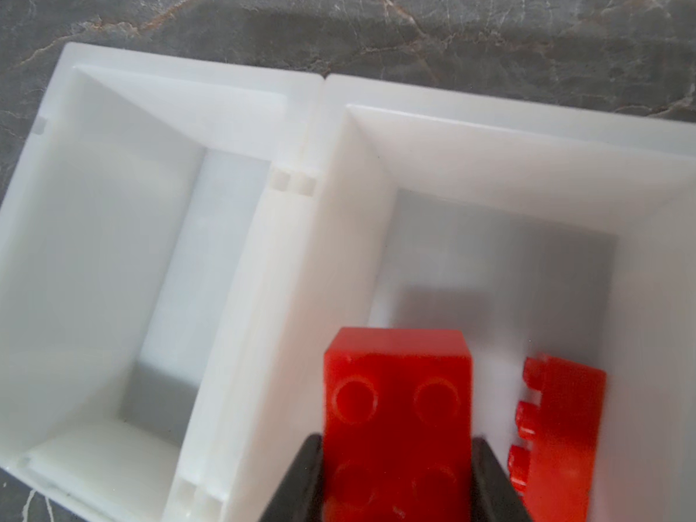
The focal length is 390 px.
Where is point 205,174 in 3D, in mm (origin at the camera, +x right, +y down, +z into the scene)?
(-80, -47, 235)

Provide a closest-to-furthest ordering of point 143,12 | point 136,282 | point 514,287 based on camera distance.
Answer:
point 514,287 → point 136,282 → point 143,12

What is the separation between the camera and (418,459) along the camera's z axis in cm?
8.1

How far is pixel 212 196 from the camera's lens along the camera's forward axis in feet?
0.758

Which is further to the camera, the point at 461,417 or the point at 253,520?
the point at 253,520

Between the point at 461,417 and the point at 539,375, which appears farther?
the point at 539,375

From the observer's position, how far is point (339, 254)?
0.139 meters

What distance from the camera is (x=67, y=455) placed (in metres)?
0.192

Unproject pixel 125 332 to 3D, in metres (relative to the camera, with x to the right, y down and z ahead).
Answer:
(-0.112, 0.033, 0.223)

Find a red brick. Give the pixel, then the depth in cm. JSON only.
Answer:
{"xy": [397, 382], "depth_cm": 8.2}

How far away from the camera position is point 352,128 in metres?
0.124

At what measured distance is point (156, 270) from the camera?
230mm

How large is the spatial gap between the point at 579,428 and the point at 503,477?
0.067 metres

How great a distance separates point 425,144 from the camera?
5.01 inches

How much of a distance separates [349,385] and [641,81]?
0.601 feet

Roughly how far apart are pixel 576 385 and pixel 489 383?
1.69 inches

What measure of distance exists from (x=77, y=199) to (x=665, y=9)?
27.7cm

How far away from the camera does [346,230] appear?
14.0cm
